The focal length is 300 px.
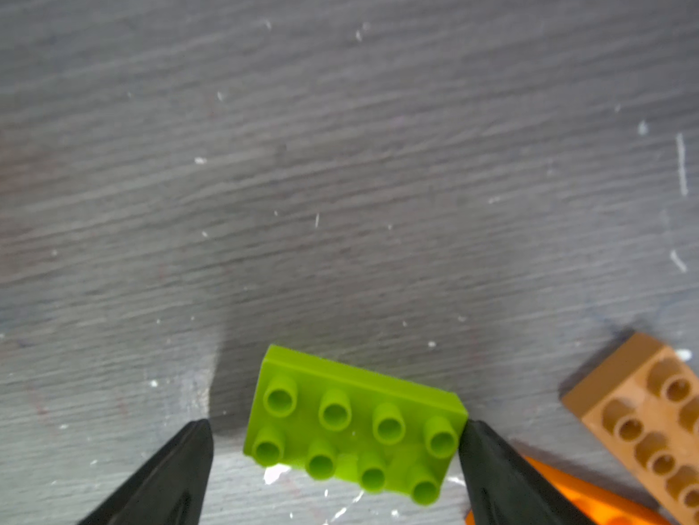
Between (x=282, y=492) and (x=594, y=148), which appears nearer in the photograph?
(x=594, y=148)

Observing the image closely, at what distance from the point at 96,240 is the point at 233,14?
0.069 metres

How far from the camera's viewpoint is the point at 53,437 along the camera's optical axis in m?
0.098

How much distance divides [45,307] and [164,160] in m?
0.058

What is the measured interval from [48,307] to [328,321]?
85 mm

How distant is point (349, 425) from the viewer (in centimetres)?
8.6

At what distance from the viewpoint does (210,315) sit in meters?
0.090

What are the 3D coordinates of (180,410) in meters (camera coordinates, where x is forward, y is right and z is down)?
(0.096, -0.055, 0.045)

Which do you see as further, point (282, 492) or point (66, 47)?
point (282, 492)

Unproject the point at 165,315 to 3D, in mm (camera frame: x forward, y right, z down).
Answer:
(90, -56, 15)

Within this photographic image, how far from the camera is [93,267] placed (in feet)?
0.287

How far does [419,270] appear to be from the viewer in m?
0.088

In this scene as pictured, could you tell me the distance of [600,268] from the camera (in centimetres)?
8.8

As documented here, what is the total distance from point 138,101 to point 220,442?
0.323 ft

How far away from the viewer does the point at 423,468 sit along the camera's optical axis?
0.088 meters

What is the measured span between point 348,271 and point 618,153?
0.260 feet

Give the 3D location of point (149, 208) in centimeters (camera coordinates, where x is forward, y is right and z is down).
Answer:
(8.4, -5.7, -1.4)

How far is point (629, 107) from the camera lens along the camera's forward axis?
80 mm

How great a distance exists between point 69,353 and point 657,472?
0.182m

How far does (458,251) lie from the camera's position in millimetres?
87

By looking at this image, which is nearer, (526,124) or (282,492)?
(526,124)
